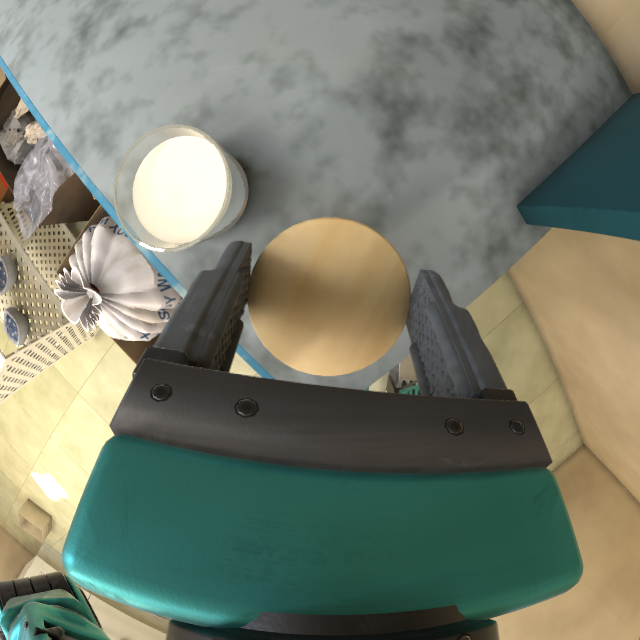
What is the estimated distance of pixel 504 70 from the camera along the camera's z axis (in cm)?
19.2

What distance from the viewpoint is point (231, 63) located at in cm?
19.1

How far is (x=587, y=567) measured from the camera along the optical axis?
761mm

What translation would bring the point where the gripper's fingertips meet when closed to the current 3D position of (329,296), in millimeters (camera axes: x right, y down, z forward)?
(-2, 8, -2)

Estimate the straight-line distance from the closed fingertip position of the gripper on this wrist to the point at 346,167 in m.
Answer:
0.114

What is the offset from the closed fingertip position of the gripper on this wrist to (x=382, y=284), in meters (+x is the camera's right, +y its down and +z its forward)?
(0.023, 0.002, -0.003)

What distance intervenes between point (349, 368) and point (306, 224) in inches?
2.84

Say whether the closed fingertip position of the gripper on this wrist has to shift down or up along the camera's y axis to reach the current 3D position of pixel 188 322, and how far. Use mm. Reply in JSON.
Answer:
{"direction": "down", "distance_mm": 19}

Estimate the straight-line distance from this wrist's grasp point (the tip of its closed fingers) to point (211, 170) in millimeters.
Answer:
100

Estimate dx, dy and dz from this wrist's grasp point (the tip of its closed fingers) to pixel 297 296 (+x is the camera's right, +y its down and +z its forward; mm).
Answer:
(-16, 8, -2)

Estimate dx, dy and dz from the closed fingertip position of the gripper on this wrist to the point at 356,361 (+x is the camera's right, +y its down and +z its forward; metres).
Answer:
(0.012, 0.039, 0.009)

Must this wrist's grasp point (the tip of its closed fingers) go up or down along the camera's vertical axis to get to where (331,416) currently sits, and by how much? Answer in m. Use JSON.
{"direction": "down", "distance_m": 0.037}

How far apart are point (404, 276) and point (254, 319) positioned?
73 millimetres

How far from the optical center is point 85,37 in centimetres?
16.6

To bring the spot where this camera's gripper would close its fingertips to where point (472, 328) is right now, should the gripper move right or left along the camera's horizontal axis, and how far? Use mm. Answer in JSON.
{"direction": "right", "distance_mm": 50}

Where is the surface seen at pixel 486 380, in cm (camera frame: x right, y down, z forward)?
(5.1, 1.8, 9.1)

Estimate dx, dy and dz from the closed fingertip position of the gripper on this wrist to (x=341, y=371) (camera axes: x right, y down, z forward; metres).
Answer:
(0.005, 0.044, 0.010)

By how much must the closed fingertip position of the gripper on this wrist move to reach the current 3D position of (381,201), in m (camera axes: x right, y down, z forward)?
(0.039, -0.068, 0.076)

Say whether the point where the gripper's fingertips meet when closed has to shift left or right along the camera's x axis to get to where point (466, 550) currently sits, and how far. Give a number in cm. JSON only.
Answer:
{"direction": "right", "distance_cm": 1.8}

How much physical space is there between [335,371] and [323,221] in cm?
7.2
